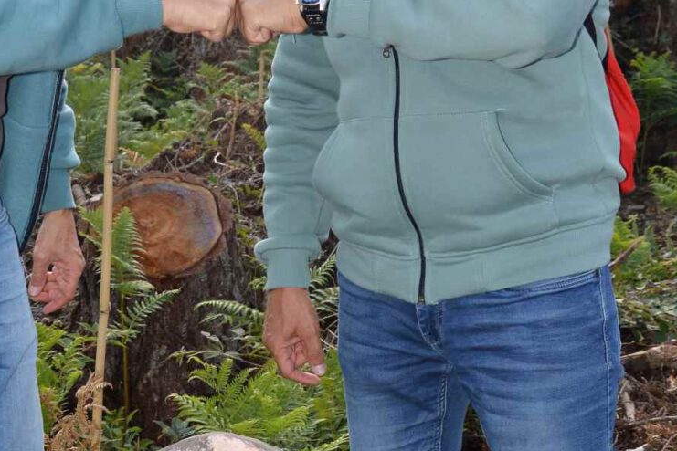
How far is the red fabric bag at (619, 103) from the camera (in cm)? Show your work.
Edge pixels: (608, 31), (629, 193)
True span ≈ 36.7 cm
Span in pixels = √((629 − 608)² + (193 − 31)²) = 163 px
Focal length ≈ 970 px
Distance = focal length × true span ÷ span in pixels = 970 × 36.7 ÷ 163 = 218.4 cm
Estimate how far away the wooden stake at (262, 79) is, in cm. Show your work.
Edge pixels: (261, 50), (261, 101)
True span ≈ 36.7 cm
Span in pixels = 101 − 50 = 51 px
Distance = focal length × true span ÷ span in pixels = 970 × 36.7 ÷ 51 = 698.0 cm
